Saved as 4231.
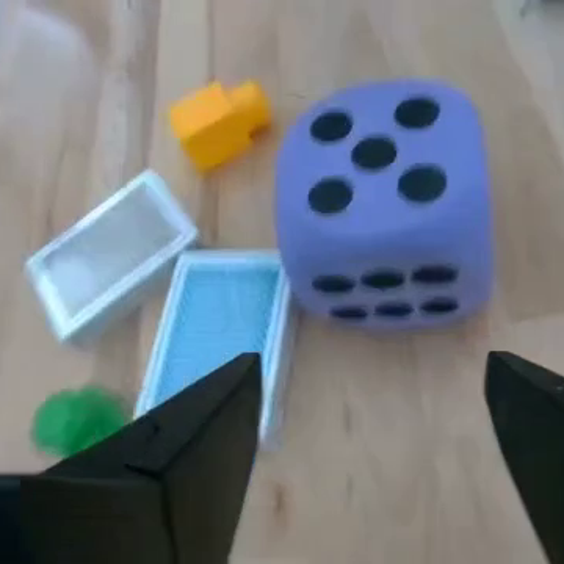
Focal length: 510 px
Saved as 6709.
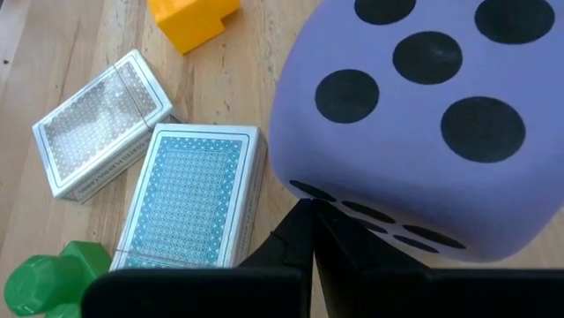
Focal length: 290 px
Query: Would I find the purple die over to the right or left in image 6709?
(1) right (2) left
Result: 1
